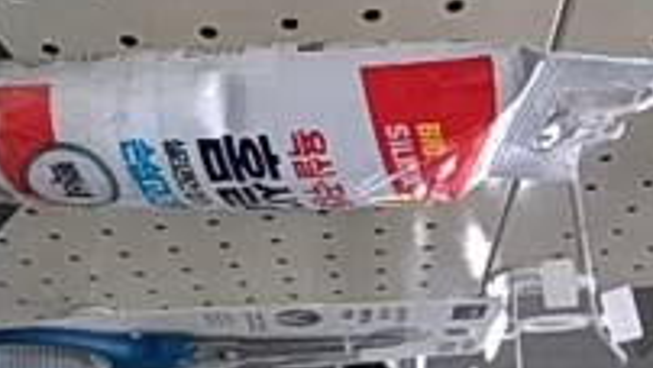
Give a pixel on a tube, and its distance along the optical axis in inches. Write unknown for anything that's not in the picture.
<273, 127>, 4.2 inches

